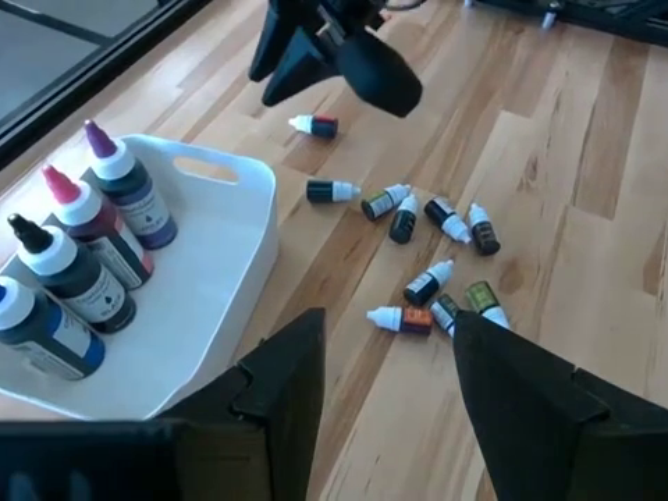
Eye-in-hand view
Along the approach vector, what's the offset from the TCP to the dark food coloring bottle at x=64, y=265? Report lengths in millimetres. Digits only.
156

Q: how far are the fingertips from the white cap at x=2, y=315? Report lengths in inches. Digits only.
9.6

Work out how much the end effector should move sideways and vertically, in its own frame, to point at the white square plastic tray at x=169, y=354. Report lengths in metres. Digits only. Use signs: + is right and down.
(-0.149, 0.126)

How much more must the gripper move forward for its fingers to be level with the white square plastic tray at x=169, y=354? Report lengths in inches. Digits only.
7.4

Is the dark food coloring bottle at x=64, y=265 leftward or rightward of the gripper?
left

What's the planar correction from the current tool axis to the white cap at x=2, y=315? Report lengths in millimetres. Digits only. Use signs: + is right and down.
(-205, 59)

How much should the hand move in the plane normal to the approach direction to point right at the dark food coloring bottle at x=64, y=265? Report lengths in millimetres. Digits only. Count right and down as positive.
(-189, 43)

